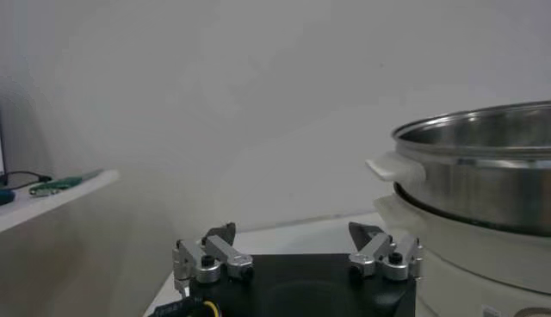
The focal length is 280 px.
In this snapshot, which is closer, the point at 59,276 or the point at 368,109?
the point at 368,109

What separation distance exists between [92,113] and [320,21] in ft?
1.776

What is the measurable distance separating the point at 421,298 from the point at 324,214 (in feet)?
1.088

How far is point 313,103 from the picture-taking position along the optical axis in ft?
2.034

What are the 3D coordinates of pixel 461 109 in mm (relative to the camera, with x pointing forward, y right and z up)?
(615, 401, 113)

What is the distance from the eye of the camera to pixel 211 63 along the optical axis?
0.607 metres

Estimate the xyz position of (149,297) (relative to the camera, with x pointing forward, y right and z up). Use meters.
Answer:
(0.731, -0.336, -0.355)

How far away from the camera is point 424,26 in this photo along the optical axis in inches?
22.78

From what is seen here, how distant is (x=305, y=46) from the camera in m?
0.594

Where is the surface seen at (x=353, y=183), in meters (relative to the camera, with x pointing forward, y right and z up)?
(0.657, 0.175, -0.051)

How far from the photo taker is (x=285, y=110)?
2.050 feet

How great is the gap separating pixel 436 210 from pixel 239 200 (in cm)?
46.1

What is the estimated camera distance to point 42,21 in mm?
592

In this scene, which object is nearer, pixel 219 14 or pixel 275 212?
pixel 219 14

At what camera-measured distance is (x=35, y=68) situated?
0.613 m

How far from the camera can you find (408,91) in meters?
0.609

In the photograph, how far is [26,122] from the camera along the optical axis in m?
0.638

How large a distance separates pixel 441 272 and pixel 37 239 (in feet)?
2.876

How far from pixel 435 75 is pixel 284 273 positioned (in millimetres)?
604

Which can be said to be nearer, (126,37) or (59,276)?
(126,37)

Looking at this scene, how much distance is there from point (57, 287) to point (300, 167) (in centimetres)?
70.2
